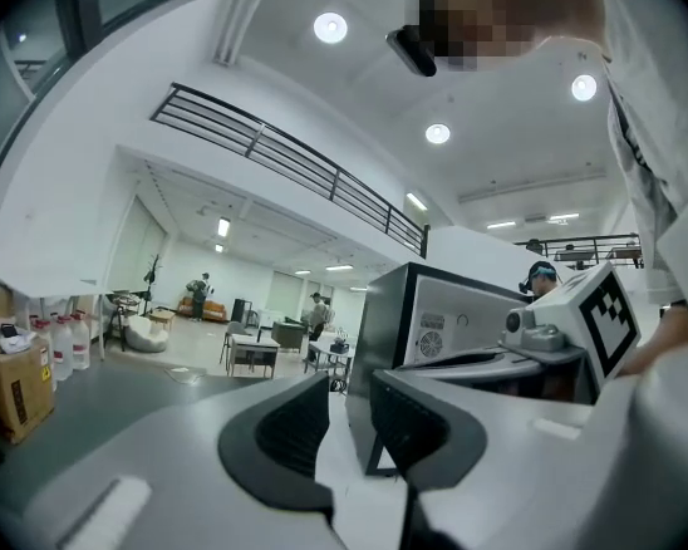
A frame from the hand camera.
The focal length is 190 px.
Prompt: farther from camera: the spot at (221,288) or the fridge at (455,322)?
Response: The spot at (221,288)

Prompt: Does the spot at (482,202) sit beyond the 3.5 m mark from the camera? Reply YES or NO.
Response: YES

